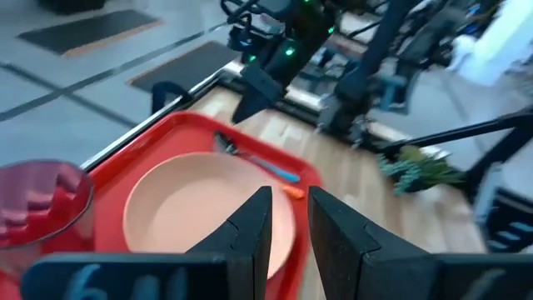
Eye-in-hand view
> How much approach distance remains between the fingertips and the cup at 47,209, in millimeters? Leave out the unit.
140
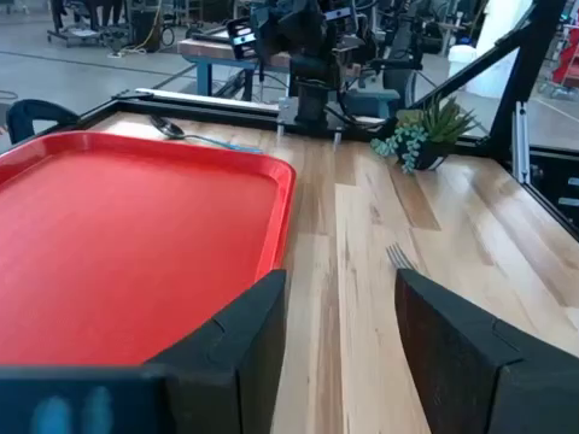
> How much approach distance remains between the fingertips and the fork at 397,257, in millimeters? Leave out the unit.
293
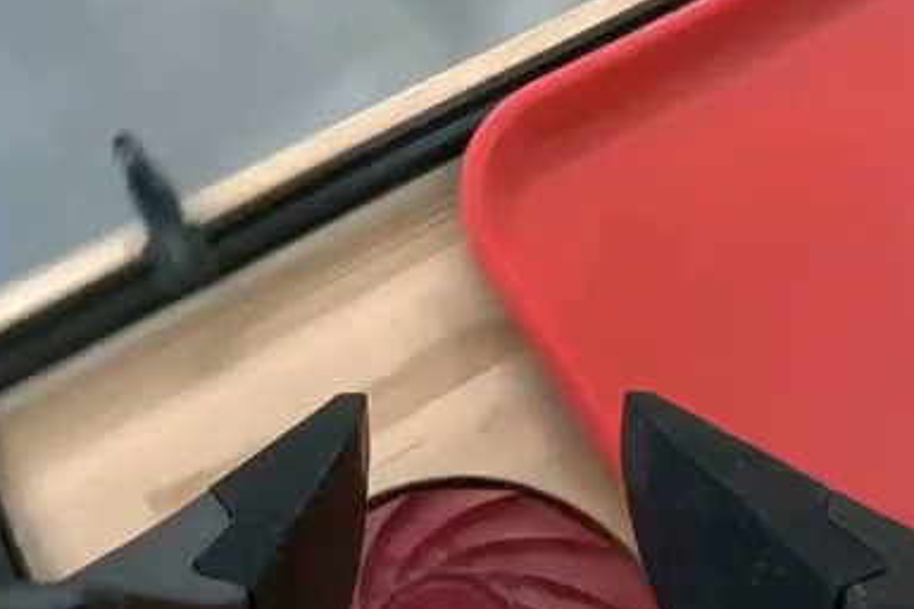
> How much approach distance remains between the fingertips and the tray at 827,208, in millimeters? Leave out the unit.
260
